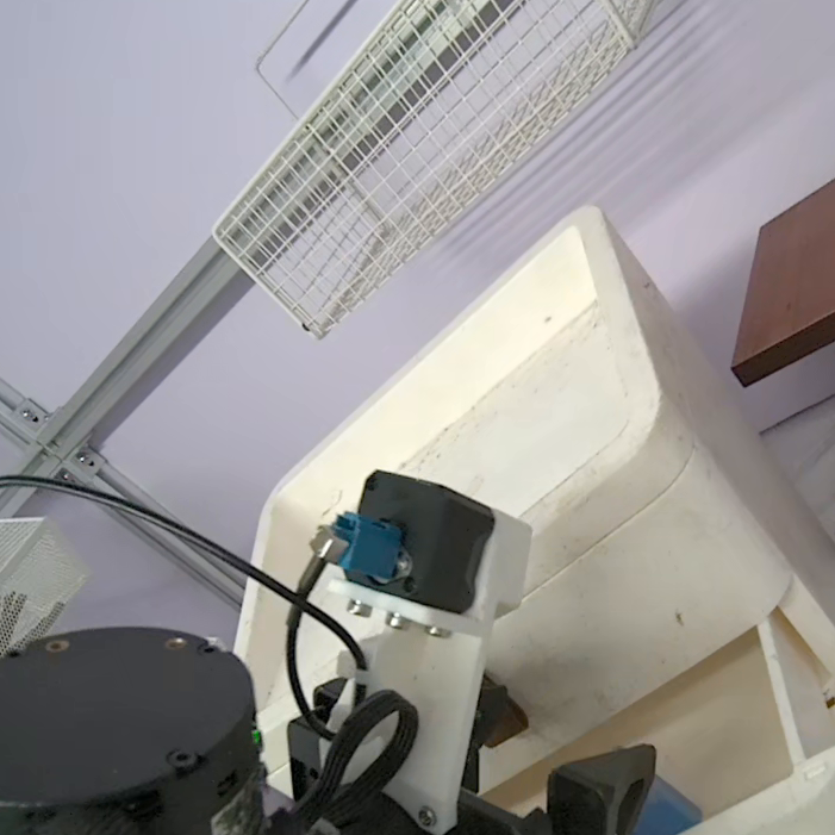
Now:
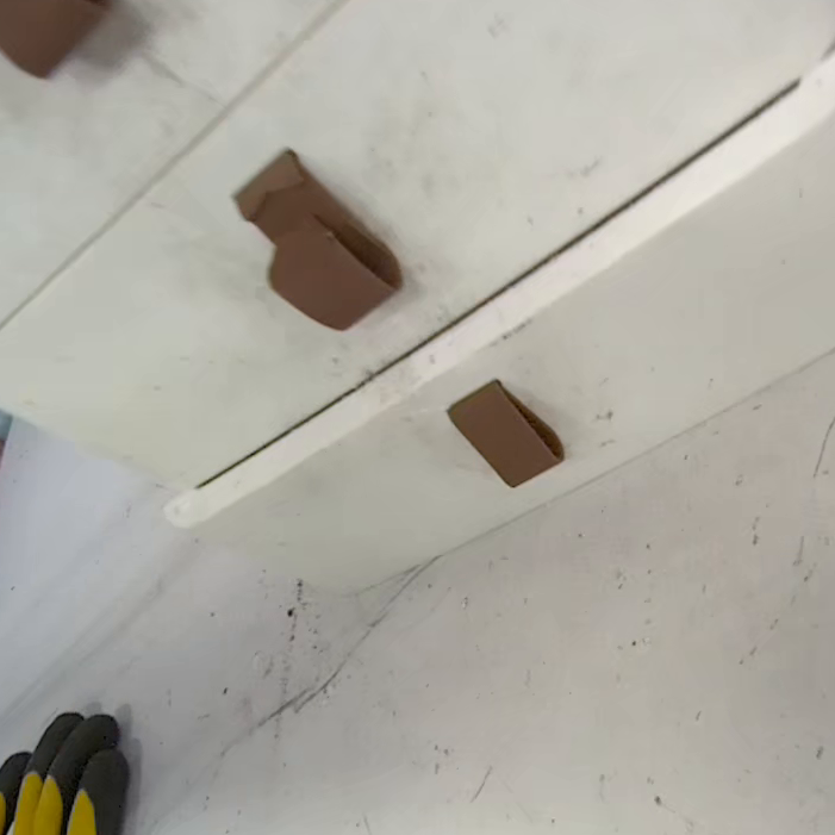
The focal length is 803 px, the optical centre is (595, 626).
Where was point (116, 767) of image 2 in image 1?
out of view
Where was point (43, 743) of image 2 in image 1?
out of view
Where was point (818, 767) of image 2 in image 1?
out of view
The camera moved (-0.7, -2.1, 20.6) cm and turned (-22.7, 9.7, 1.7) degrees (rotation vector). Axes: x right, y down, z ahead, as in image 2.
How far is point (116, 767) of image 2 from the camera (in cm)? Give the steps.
In image 1: out of view, so can't triangulate
Estimated depth ≈ 40.3 cm
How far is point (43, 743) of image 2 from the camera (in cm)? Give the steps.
In image 1: out of view, so can't triangulate
Estimated depth ≈ 41.9 cm
